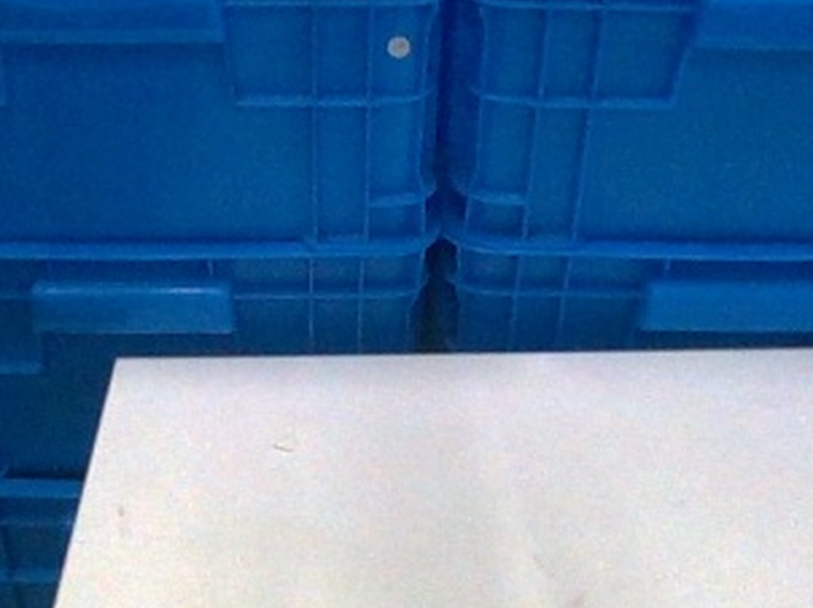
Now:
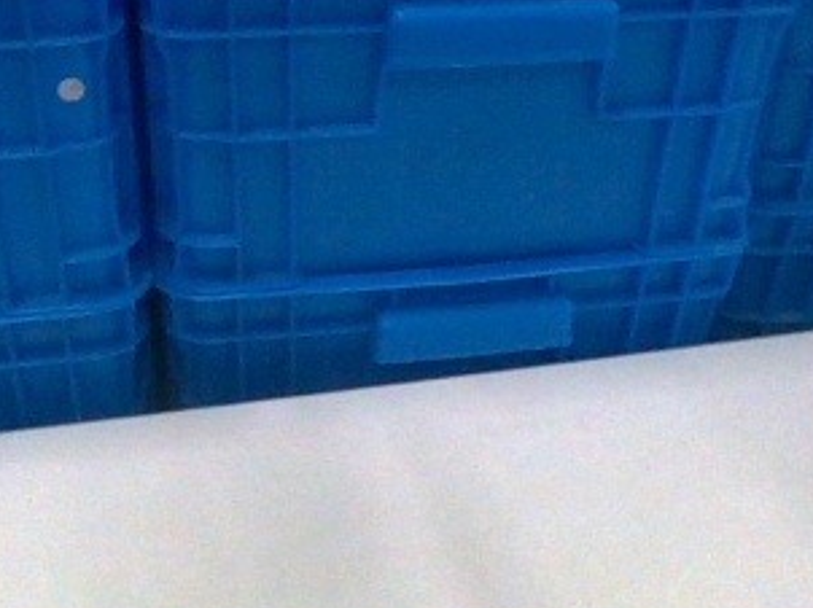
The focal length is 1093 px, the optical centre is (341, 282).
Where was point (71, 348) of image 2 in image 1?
[362, 286]
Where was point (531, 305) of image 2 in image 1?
[800, 287]
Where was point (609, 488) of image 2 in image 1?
out of view
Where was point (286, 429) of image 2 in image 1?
[556, 379]
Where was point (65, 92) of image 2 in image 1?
[394, 49]
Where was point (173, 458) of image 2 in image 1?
[452, 394]
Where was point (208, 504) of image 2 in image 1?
[487, 437]
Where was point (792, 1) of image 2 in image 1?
out of view
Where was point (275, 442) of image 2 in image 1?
[547, 390]
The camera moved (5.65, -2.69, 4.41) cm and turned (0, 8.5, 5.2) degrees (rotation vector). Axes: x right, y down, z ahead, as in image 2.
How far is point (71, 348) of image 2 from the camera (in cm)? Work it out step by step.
In image 1: (362, 286)
Lens distortion: small
With the camera's turn undone = (362, 286) rotated by (0, -8.5, -5.2) degrees = (200, 292)
Parallax in x = 200 - 71 = 129 px
Pixels from centre = 200 - 341 = -141 px
Depth = (focal length * move right - pixels from centre * move ahead) / parallax = (1093 * 5.65 - (-141) * 4.41) / 129 = (6175.45 - (-621.81)) / 129 = 6797.26 / 129 = 52.7 cm
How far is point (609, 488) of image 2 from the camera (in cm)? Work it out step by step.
In image 1: out of view, so can't triangulate
Estimated depth: about 48.9 cm
